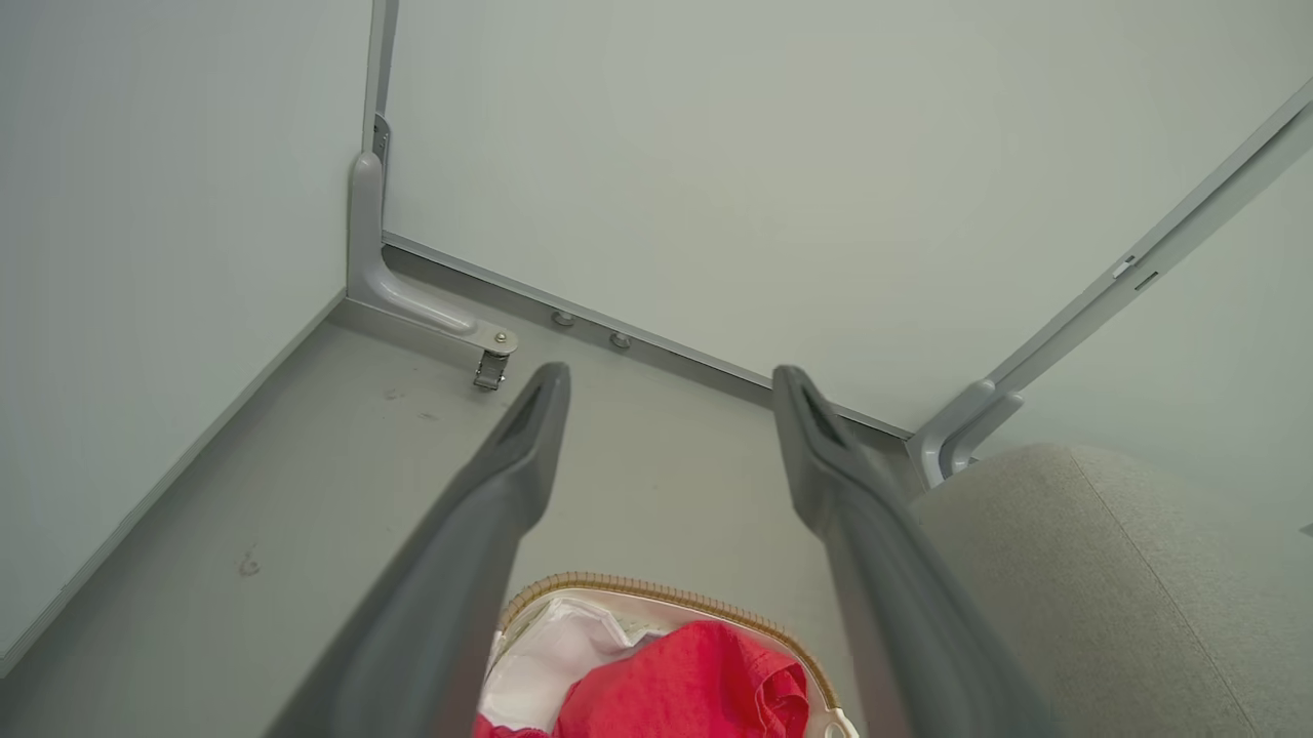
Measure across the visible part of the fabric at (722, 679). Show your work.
True span ≈ 18.4 cm
Endpoints: (583, 679), (804, 679)
Span in the image = 804 − 583 = 221 px
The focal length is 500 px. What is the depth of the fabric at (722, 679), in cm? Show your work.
Distance from the camera = focal length × true span / span in the image = 500 × 18.4 / 221 = 41.6 cm
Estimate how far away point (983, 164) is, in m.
0.588
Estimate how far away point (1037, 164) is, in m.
0.586
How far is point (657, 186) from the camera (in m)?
0.623
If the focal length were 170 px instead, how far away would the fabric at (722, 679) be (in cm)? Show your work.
Distance from the camera = focal length × true span / span in the image = 170 × 18.4 / 221 = 14.2 cm
